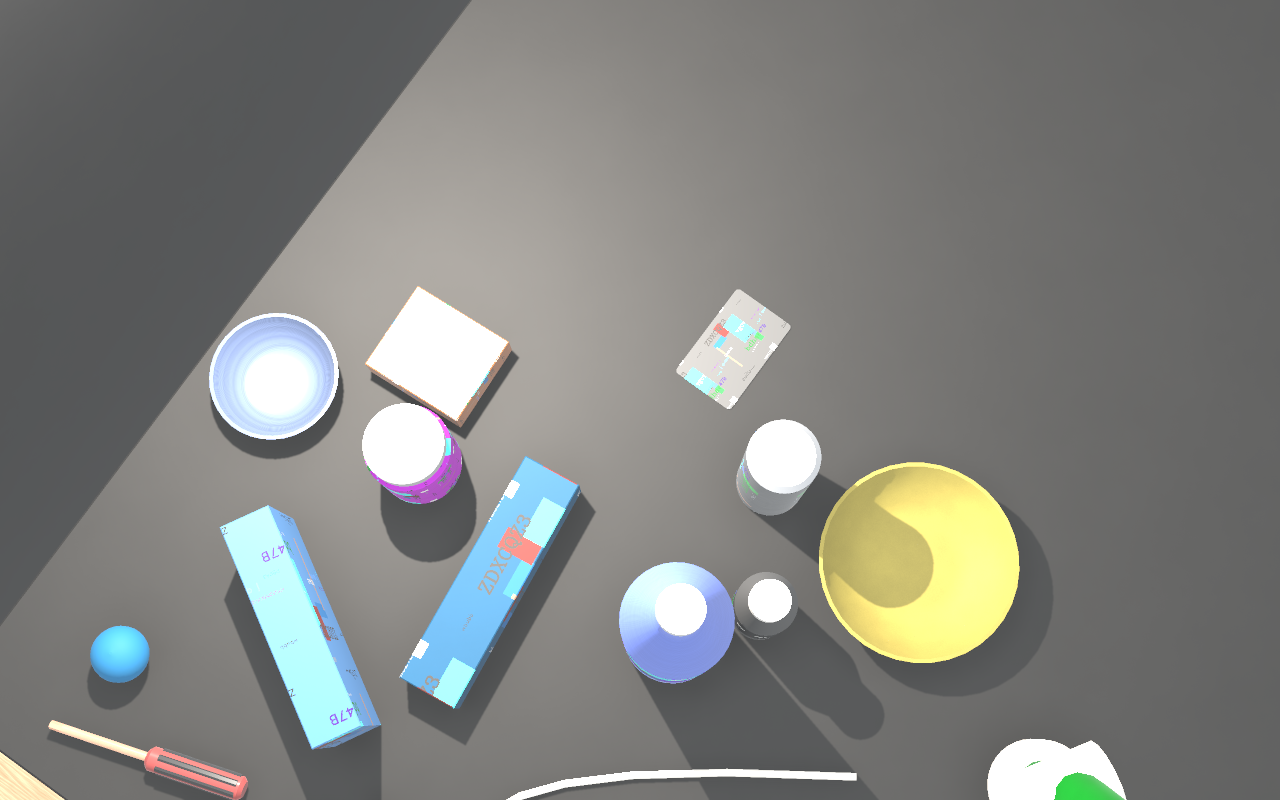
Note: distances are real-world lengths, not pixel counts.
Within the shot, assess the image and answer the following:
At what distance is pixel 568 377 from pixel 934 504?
30.5 cm

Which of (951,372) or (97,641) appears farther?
(951,372)

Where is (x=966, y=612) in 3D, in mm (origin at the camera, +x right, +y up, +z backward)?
(250, -163, -1189)

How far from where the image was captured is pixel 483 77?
1.29m

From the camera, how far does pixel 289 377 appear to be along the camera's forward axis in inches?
48.64

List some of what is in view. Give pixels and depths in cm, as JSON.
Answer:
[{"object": "bottle", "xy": [764, 605], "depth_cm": 109.2}, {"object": "ball", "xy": [119, 654], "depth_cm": 115.6}]

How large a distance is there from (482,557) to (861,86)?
19.62 inches

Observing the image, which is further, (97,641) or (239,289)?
(239,289)

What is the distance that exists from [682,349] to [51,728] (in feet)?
1.85

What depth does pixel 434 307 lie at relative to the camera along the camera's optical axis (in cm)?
122.0

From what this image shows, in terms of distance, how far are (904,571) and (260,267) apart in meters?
0.80

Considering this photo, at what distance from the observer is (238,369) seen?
1231 mm

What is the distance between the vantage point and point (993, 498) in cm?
118.3

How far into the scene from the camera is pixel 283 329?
1.23 metres

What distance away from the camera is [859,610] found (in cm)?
118.8

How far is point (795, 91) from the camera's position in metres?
1.29

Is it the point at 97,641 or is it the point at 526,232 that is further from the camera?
the point at 526,232

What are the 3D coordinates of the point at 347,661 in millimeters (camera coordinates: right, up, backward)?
(-220, -197, -1166)
